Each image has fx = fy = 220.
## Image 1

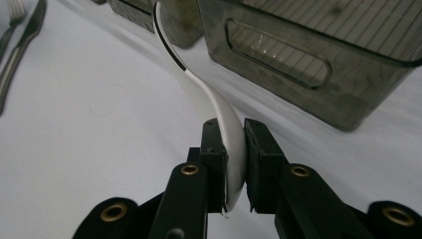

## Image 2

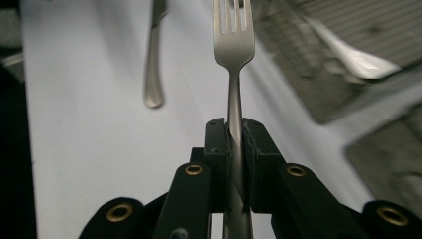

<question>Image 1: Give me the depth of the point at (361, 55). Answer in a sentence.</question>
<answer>Relative to the camera, the point at (361, 55) sits at a depth of 112 mm.</answer>
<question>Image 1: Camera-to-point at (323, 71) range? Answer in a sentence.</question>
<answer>Seen from the camera, the point at (323, 71) lies at a depth of 195 mm.</answer>
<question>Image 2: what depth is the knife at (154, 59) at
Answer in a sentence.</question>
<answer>The camera's distance to the knife at (154, 59) comes out to 247 mm.</answer>
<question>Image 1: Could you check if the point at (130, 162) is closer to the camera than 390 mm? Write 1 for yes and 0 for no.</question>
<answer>1</answer>
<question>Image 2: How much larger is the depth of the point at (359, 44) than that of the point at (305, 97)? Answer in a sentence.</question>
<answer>The distance from the camera to the point at (359, 44) minus the distance to the point at (305, 97) comes out to 32 mm.</answer>
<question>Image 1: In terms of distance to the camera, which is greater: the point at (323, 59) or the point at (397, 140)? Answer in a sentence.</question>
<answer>Between the point at (323, 59) and the point at (397, 140), the greater distance from the camera belongs to the point at (397, 140).</answer>
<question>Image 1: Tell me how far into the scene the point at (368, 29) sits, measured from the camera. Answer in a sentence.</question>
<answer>The estimated depth of the point at (368, 29) from the camera is 209 mm.</answer>
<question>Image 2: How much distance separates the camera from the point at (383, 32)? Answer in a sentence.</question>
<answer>Seen from the camera, the point at (383, 32) lies at a depth of 246 mm.</answer>
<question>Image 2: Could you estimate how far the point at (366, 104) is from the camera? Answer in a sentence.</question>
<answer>The point at (366, 104) is at a depth of 210 mm.</answer>
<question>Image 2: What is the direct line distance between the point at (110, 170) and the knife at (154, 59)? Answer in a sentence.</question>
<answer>A straight line from the point at (110, 170) to the knife at (154, 59) would be 128 mm long.</answer>
